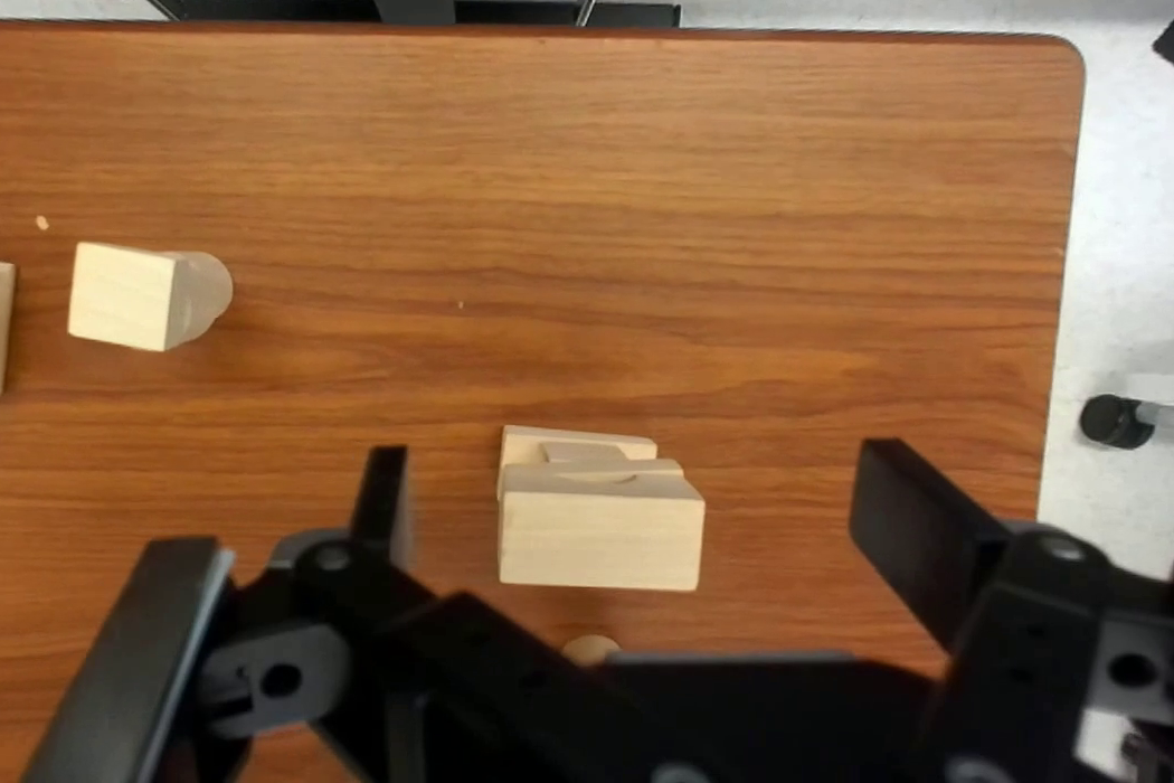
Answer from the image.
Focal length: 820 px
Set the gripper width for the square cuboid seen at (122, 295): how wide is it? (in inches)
It measures about 1.2 inches.
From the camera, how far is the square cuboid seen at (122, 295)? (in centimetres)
Looks like 25.9 centimetres.
